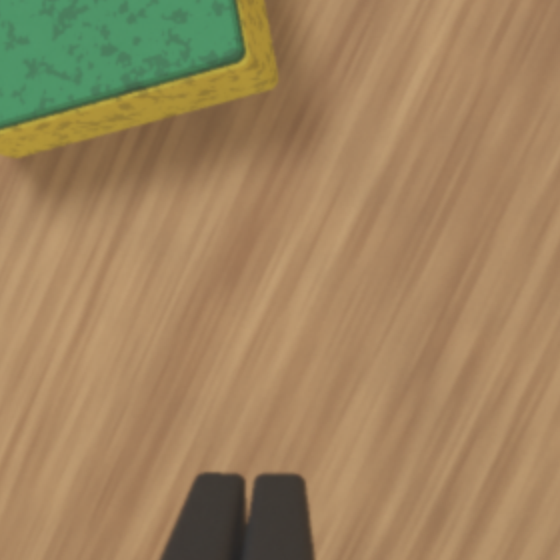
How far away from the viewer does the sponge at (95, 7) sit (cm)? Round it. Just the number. 23
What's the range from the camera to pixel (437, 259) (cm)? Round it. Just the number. 24
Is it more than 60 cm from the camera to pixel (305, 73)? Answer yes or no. no
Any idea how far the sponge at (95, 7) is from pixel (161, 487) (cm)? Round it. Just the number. 15
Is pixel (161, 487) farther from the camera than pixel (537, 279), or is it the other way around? pixel (161, 487)
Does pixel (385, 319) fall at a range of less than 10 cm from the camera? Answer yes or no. no
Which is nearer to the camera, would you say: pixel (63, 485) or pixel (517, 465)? pixel (517, 465)
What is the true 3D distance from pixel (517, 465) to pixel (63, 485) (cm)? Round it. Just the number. 15
